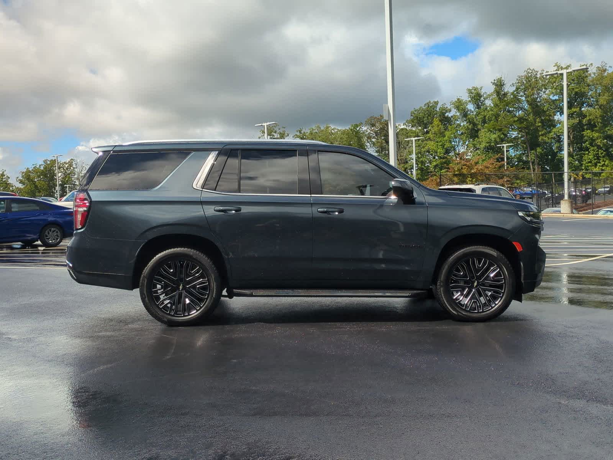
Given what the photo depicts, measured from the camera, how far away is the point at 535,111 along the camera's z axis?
63.3 m

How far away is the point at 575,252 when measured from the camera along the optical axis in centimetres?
1425

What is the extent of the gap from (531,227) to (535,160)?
71391 mm

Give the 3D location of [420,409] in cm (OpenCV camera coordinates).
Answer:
(76, 120, 389)

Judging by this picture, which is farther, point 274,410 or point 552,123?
point 552,123

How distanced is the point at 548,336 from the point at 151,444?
13.7 feet

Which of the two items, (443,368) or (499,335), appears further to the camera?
(499,335)

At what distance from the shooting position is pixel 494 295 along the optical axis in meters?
6.56

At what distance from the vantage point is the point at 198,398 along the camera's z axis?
13.7ft

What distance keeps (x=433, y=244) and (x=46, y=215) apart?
14662 mm

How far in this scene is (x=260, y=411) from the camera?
3893 mm

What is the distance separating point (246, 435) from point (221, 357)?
5.91ft

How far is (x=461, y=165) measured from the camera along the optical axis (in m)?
44.3

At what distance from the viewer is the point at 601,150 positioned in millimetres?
70125

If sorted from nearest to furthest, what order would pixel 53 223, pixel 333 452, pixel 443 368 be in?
pixel 333 452 < pixel 443 368 < pixel 53 223

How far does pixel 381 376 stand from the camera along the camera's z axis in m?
4.62

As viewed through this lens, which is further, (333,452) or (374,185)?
(374,185)

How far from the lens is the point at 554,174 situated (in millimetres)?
44594

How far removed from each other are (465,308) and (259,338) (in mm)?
2350

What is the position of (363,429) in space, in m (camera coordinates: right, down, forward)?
(0.35, 1.22, 3.57)

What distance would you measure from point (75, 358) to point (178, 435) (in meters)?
2.21

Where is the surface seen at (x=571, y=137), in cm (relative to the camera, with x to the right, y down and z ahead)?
(3322, -1157, 7294)

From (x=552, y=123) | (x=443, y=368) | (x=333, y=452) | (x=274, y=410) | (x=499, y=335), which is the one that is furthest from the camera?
(x=552, y=123)
